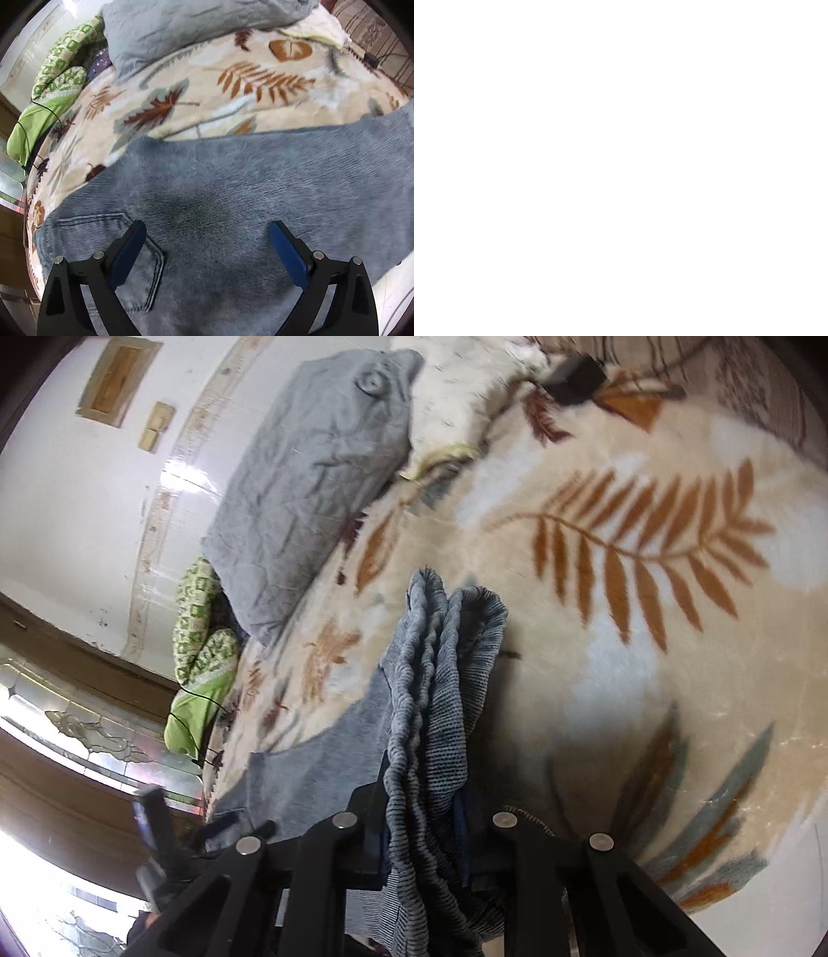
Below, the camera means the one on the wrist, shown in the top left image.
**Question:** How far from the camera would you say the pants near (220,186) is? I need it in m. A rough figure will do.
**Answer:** Roughly 0.13 m

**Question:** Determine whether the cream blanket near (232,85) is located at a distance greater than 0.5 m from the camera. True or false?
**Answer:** False

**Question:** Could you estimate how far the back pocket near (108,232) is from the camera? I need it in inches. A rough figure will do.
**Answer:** Roughly 5 in

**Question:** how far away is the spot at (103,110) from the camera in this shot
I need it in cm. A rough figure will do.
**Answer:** Roughly 28 cm

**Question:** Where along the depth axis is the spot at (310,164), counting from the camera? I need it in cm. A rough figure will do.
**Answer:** Roughly 11 cm

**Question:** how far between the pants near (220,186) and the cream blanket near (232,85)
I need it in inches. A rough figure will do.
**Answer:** Roughly 6 in

